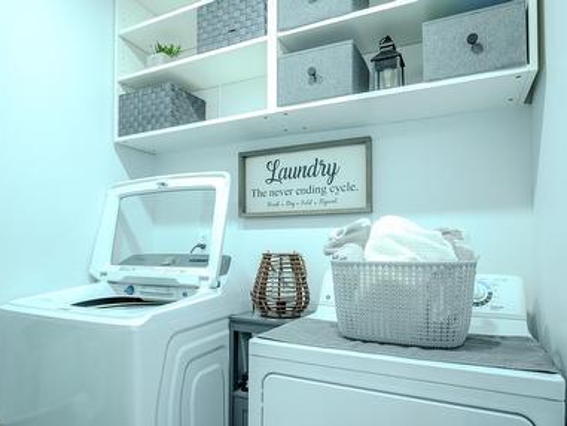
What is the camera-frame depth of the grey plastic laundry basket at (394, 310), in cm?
94.4
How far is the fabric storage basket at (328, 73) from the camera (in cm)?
145.2
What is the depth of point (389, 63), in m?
1.44
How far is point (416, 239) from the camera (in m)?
0.97
